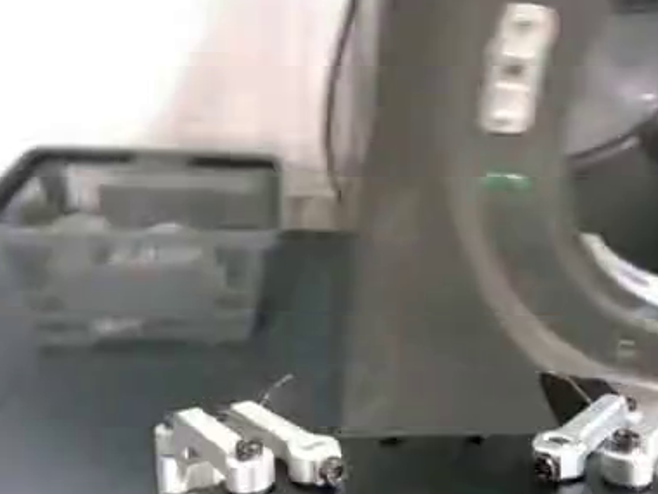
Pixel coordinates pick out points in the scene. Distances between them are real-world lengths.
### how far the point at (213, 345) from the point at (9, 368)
302 mm

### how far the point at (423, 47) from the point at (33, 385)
803 mm

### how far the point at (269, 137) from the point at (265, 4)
290 mm

